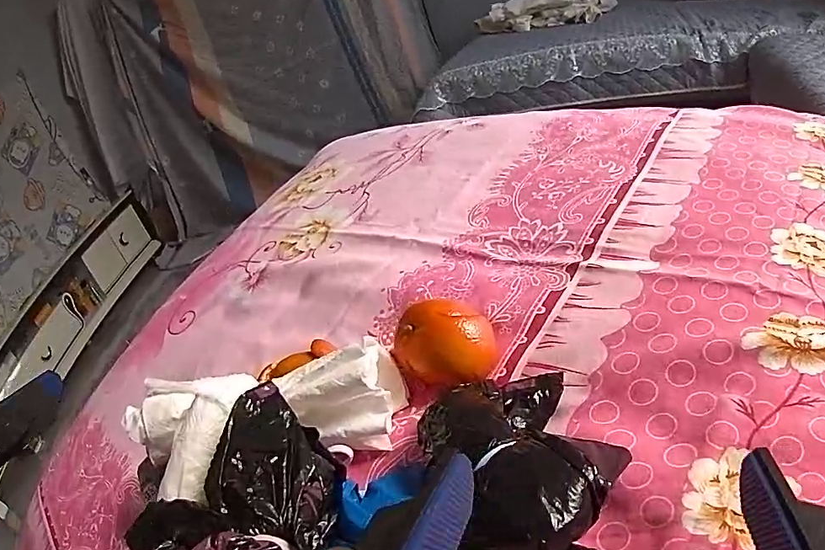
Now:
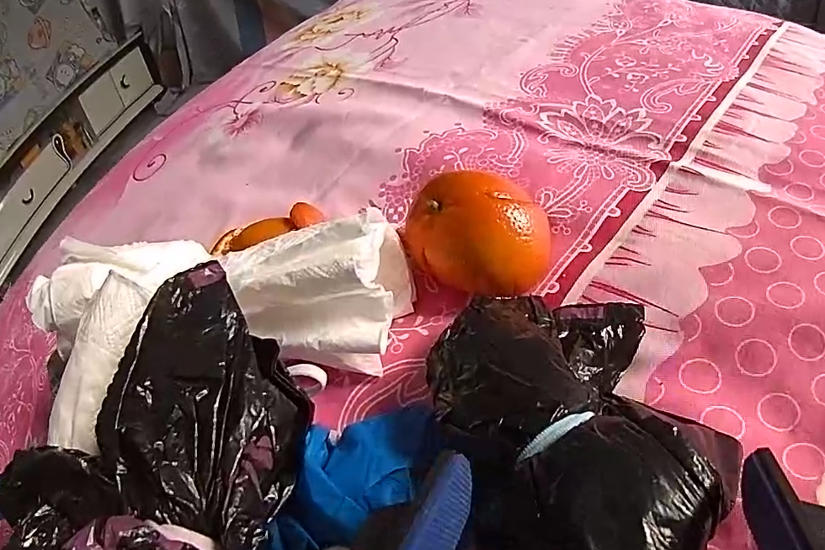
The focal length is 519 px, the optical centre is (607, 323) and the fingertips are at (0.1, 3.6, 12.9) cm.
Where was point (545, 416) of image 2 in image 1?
[486, 447]
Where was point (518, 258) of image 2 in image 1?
[473, 356]
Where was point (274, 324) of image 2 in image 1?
[313, 421]
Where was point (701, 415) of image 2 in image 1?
[604, 437]
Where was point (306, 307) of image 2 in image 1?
[333, 407]
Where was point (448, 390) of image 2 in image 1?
[430, 445]
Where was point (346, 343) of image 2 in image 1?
[364, 429]
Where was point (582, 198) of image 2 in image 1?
[517, 304]
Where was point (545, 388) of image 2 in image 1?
[489, 433]
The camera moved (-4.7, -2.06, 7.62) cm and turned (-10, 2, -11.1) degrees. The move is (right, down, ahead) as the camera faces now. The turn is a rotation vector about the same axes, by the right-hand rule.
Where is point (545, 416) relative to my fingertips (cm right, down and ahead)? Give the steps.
In image 1: (486, 447)
Lens distortion: too large to triangulate
Depth: about 13.5 cm
Right of the camera = (x - centre x) * depth / focal length = (545 - 607) * 13.5 / 519 = -1.6 cm
Down from the camera = (y - centre y) * depth / focal length = (416 - 323) * 13.5 / 519 = 2.4 cm
From the fingertips = (right, down, depth) - fingertips = (-1.6, 2.4, 13.5) - (0.1, 3.6, 12.9) = (-1.7, -1.2, 0.6) cm
Between the fingers? maybe
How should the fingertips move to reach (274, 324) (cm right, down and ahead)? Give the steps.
In image 1: (313, 421)
Lens distortion: too large to triangulate
Depth: about 15.9 cm
Right of the camera: about -12.0 cm
Down from the camera: about 0.0 cm
From the fingertips = (right, down, depth) - fingertips = (-12.0, 0.0, 15.9) - (0.1, 3.6, 12.9) = (-12.1, -3.6, 3.0) cm
Between the fingers? no
